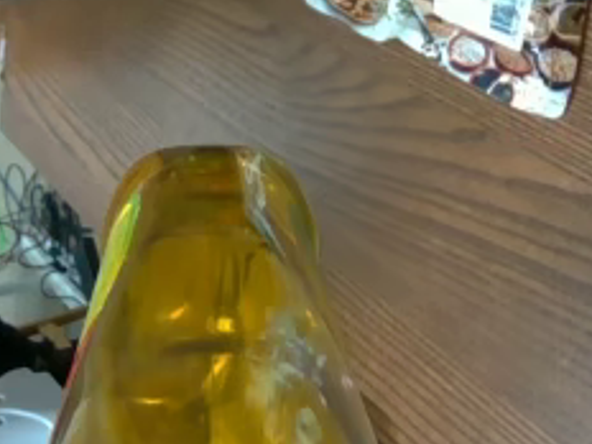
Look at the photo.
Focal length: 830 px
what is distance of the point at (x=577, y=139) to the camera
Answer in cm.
38.6 cm
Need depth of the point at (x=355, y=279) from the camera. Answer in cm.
51.1 cm
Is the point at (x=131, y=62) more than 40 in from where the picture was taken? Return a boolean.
false
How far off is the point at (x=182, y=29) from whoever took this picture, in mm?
637 mm
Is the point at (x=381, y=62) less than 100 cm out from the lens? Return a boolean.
true
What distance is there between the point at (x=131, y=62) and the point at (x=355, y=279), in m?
0.313 m
